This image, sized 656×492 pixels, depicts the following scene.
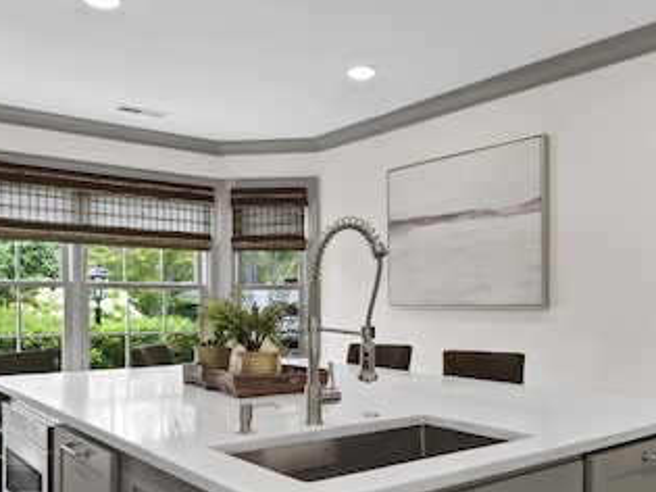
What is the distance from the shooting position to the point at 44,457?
6.69ft

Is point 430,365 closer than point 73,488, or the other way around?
point 73,488

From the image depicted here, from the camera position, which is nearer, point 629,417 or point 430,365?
point 629,417

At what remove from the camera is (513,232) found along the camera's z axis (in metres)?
3.83

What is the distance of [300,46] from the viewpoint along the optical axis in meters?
3.57

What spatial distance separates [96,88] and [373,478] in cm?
360

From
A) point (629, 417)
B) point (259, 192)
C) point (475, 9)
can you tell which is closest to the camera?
point (629, 417)

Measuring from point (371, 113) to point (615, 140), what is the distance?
5.93ft

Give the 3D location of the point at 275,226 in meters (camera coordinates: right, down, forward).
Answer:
(-0.41, -0.14, 5.51)

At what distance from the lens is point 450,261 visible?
4.21m

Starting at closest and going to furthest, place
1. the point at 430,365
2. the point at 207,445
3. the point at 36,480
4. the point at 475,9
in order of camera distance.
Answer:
the point at 207,445
the point at 36,480
the point at 475,9
the point at 430,365

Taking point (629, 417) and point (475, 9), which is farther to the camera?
point (475, 9)

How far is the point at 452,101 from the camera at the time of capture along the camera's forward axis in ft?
14.0

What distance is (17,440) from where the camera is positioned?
2359 millimetres

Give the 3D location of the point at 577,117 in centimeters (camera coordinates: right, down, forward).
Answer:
(130, -65, 359)

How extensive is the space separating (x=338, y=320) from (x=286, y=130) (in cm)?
148

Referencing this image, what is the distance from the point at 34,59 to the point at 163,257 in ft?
6.46

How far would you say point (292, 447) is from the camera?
1.69m

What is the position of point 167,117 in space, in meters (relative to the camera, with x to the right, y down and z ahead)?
(-1.11, -0.87, 4.86)

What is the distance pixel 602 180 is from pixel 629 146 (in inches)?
7.9

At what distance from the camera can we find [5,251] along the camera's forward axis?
185 inches

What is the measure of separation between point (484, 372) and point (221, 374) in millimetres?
1276

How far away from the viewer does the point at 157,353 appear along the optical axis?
3674mm
